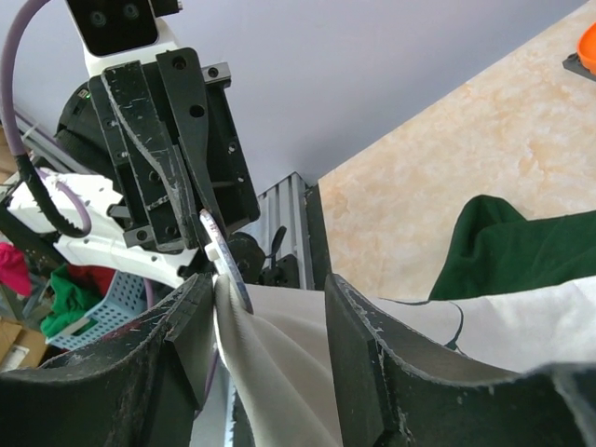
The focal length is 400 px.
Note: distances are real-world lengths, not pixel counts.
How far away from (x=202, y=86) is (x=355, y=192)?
41.5 cm

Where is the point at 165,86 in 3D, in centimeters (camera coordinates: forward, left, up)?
(20.3, 6.8, 7.0)

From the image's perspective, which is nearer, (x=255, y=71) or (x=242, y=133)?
(x=255, y=71)

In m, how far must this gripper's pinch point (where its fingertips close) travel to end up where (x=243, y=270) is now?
0.295

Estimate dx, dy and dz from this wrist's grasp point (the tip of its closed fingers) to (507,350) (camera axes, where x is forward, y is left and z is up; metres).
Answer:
(0.162, -0.170, -0.075)

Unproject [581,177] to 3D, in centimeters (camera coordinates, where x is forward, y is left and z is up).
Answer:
(39.0, -26.7, 4.3)

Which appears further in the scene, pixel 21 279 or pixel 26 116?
pixel 21 279

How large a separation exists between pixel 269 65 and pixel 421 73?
0.788 ft

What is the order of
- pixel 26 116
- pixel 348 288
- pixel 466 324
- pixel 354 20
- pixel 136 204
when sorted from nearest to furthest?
pixel 348 288 < pixel 136 204 < pixel 466 324 < pixel 354 20 < pixel 26 116

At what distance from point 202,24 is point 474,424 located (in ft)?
2.111

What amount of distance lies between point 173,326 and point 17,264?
9.572 ft

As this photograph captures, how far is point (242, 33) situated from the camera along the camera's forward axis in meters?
0.596

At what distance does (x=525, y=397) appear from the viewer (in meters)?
0.037

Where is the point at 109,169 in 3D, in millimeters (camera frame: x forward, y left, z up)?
(301, 145, 42)

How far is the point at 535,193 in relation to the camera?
410mm

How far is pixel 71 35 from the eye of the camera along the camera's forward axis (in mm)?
575

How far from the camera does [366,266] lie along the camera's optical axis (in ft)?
1.623

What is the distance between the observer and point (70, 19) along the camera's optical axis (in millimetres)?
560

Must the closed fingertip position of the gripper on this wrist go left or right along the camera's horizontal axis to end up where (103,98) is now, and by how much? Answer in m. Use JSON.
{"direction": "left", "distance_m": 0.094}

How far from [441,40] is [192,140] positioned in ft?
1.826

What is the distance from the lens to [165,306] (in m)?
0.106

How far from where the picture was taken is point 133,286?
2.480ft

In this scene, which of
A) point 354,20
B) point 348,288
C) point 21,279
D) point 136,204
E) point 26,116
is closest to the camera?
point 348,288

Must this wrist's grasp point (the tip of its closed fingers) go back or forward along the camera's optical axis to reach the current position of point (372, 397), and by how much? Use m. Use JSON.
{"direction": "back", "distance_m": 0.072}

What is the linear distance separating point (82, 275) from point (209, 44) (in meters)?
0.489

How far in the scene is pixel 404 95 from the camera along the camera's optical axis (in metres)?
0.668

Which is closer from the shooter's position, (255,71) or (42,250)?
(42,250)
